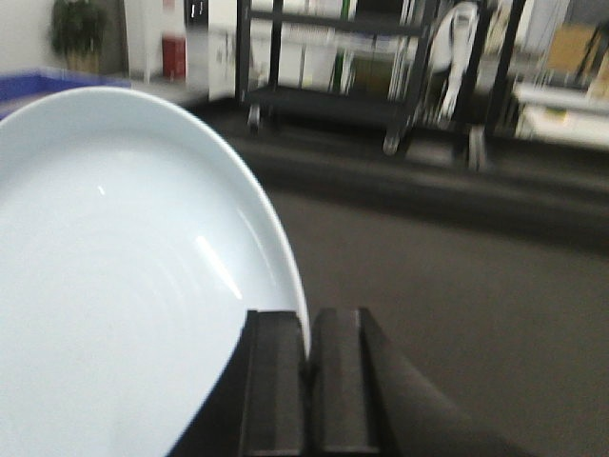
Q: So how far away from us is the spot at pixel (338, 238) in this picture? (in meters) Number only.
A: 0.903
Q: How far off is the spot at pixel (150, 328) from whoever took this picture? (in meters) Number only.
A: 0.173
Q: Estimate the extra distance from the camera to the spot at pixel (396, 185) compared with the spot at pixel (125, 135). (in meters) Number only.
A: 0.842
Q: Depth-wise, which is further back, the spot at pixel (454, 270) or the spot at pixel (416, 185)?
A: spot at pixel (416, 185)
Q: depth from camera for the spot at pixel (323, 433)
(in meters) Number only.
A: 0.083
